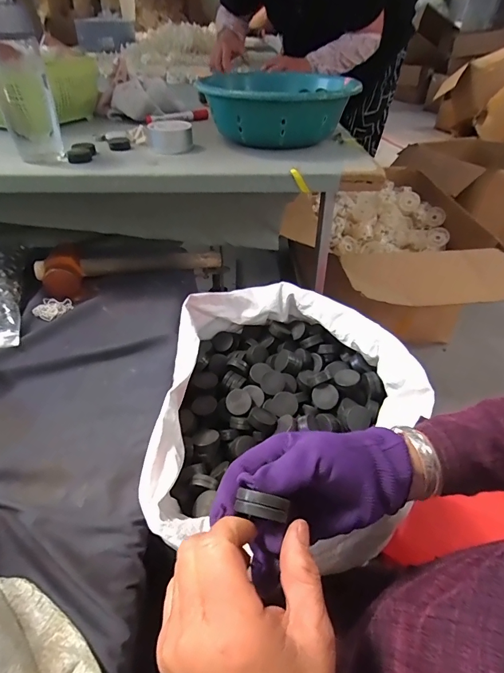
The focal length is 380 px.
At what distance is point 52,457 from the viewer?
395 millimetres

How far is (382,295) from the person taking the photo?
0.891m

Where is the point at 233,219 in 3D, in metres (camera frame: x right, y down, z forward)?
(-0.036, -0.230, 0.741)

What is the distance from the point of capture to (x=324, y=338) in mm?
549

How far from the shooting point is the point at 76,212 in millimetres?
682

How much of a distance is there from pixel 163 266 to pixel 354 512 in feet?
1.673

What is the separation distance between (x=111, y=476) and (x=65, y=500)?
4.5cm

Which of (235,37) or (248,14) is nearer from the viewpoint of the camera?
(235,37)

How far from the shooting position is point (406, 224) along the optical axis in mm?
1320

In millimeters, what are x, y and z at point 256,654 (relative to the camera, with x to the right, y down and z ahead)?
(2, 141, 168)

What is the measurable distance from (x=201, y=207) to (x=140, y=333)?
30.3 cm

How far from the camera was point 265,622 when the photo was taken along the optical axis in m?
0.177

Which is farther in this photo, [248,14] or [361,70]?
[248,14]

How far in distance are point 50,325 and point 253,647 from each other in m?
0.509

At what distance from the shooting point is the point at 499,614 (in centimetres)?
17.0

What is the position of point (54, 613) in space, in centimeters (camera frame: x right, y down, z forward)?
(-15.2, 21.3, 29.1)

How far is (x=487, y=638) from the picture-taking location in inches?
6.66

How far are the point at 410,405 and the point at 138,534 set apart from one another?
313 millimetres

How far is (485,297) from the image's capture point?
865 mm

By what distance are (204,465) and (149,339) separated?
7.82 inches

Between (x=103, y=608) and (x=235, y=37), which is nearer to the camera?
(x=103, y=608)

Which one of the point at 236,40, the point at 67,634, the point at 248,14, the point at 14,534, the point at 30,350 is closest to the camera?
the point at 67,634

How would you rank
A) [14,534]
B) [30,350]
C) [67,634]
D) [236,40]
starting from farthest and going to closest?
[236,40]
[30,350]
[14,534]
[67,634]
